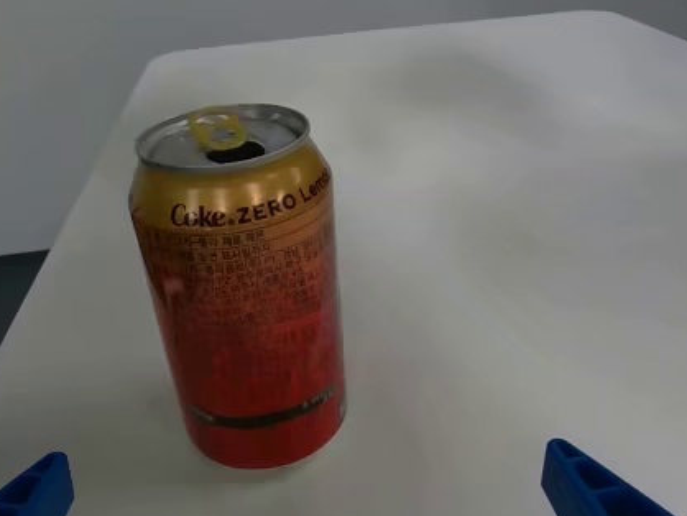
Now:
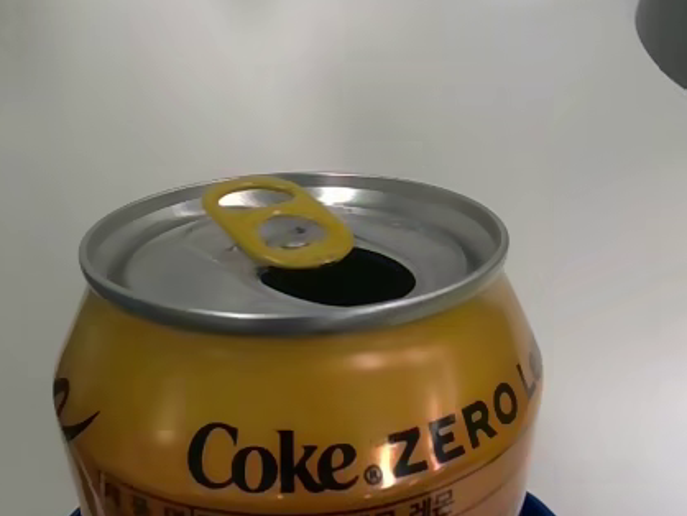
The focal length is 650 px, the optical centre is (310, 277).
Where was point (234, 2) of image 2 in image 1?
[358, 147]
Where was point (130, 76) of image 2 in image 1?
hidden
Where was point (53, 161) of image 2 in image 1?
hidden
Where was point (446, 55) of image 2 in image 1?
[552, 187]
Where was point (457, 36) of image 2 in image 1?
[561, 176]
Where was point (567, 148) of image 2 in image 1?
[678, 251]
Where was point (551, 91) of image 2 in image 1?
[655, 213]
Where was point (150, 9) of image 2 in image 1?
hidden
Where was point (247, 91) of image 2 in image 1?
[370, 200]
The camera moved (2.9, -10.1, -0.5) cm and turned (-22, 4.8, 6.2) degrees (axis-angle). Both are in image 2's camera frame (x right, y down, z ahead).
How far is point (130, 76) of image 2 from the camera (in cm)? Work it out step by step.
In image 1: hidden, so can't triangulate
Estimated depth ~ 41.1 cm
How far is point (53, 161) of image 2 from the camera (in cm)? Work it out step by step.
In image 1: hidden, so can't triangulate
Estimated depth ~ 37.0 cm
